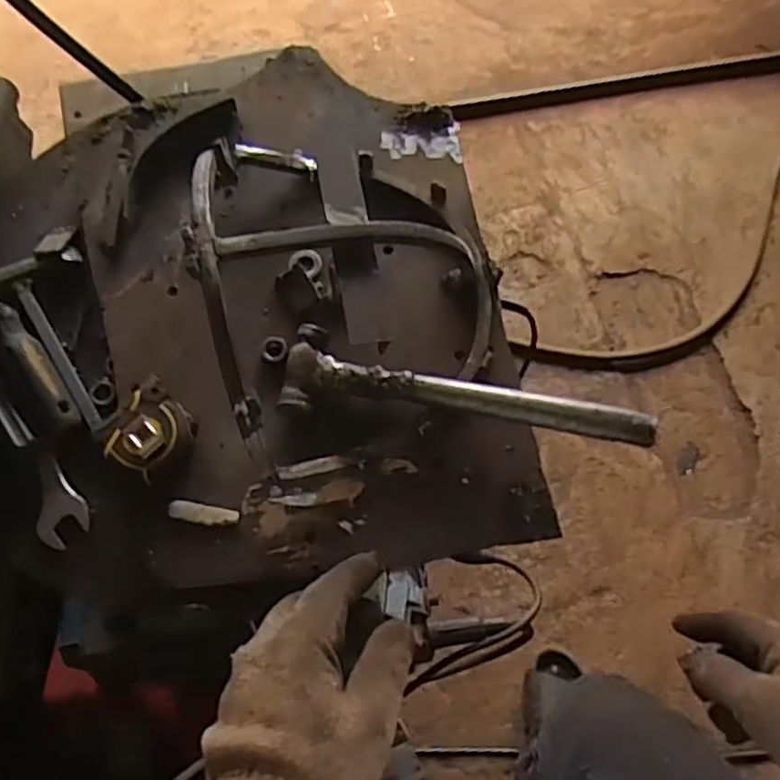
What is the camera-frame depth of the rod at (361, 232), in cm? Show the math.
Edge pixels: (202, 288), (492, 290)
Actual span across the line of sight ≈ 18.9 cm
Span in pixels = √((492 − 202)² + (290 − 288)²) = 290 px
Focal length ≈ 700 px
Depth = focal length × actual span ÷ span in pixels = 700 × 18.9 ÷ 290 = 45.6 cm
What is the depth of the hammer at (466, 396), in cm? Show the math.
Edge pixels: (285, 372), (655, 434)
Actual span across the line of sight ≈ 24.7 cm
Span in pixels = √((655 − 285)² + (434 − 372)²) = 375 px
Depth = focal length × actual span ÷ span in pixels = 700 × 24.7 ÷ 375 = 46.1 cm
